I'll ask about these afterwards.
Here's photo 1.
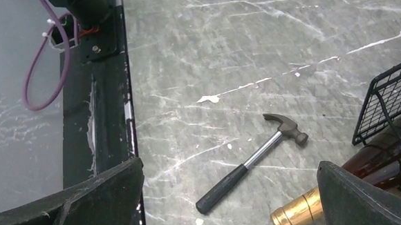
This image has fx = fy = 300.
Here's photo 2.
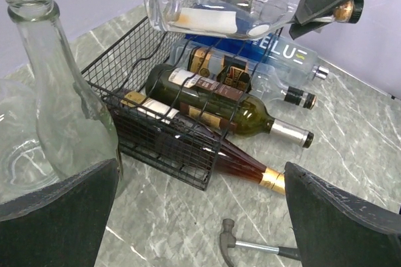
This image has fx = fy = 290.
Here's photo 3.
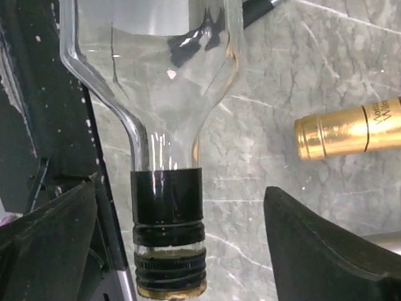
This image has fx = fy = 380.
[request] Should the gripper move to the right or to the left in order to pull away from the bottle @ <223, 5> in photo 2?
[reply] left
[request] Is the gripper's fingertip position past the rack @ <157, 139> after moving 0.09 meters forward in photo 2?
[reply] No
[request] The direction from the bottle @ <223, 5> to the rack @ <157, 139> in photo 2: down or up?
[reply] down
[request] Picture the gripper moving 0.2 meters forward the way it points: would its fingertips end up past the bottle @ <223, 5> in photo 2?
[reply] No
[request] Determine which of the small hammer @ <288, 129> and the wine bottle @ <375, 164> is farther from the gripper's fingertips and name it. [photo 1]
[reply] small hammer
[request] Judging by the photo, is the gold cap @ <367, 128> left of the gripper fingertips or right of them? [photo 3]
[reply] right
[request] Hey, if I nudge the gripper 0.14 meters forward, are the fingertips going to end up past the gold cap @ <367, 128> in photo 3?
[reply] Yes
